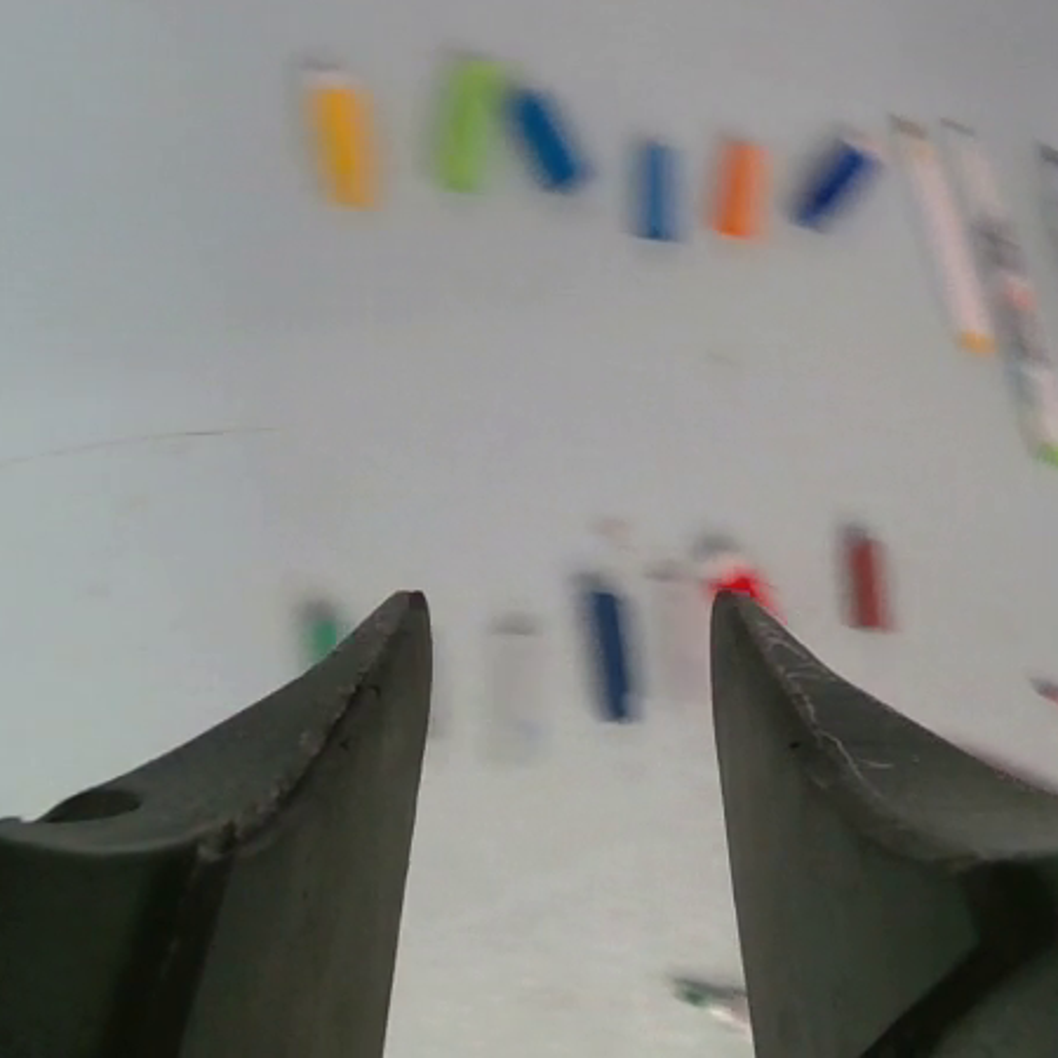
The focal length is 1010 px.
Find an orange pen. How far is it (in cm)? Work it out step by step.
Position in the image: (744, 163)
Edge pixels: (739, 139), (739, 238)
Apparent size = 238 − 139 = 99 px
Actual size ≈ 3.6 cm
Depth = focal length × actual size ÷ apparent size = 1010 × 3.6 ÷ 99 = 36.7 cm
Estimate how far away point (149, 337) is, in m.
0.298
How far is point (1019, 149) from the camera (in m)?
0.384
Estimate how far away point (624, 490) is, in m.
0.332
